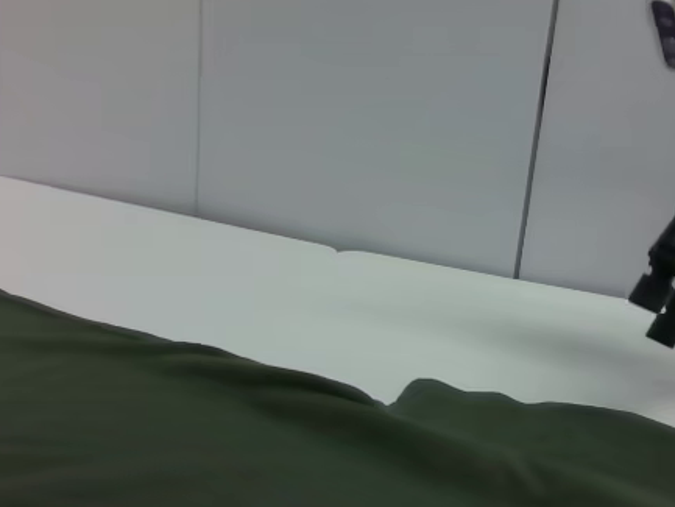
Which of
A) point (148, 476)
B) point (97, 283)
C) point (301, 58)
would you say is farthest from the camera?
point (301, 58)

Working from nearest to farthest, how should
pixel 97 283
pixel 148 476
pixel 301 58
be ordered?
pixel 148 476 < pixel 97 283 < pixel 301 58

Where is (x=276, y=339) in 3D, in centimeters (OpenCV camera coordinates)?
(-4.7, 6.6, 72.8)

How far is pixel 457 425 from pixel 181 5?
2.133 ft

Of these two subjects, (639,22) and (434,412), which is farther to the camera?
(639,22)

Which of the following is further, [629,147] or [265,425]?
[629,147]

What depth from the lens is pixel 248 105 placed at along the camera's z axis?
3.439ft

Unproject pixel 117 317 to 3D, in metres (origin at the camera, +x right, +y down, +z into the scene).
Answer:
(-0.175, 0.051, 0.749)

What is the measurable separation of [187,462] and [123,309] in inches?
10.82

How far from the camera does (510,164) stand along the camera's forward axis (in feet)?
3.060

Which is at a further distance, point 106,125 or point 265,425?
point 106,125

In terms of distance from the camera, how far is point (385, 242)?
1.008 m

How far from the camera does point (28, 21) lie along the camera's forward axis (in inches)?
45.51

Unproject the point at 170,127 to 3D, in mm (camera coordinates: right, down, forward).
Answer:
(-193, -146, 1099)

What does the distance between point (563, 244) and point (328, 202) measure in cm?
25.2

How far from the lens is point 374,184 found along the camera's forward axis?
100.0cm

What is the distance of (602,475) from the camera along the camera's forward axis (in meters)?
0.535

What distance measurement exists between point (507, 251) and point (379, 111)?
192mm

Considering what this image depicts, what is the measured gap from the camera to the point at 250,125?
3.453 ft

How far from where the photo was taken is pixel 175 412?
1.904ft

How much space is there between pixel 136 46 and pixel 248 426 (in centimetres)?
65.3

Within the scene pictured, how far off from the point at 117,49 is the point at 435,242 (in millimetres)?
439

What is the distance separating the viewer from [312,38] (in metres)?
0.997
